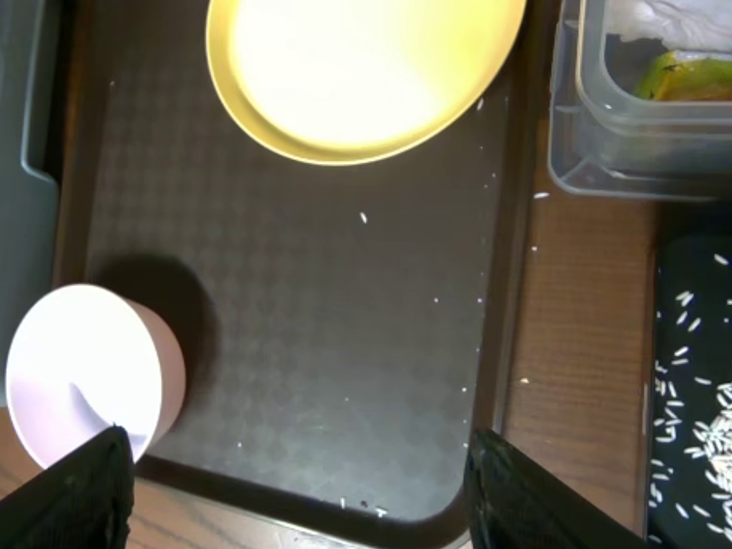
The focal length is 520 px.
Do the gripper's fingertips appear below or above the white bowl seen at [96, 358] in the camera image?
In the camera image, the gripper's fingertips are below the white bowl seen at [96, 358].
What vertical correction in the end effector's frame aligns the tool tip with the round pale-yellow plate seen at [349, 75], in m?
It's 0.06 m up.
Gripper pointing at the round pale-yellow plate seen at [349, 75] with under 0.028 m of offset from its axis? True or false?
False
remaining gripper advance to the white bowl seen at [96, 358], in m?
0.23 m more.
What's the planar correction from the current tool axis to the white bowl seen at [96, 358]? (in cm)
You'd move 14 cm to the left and 13 cm down.
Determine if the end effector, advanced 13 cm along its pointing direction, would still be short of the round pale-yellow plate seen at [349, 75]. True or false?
True
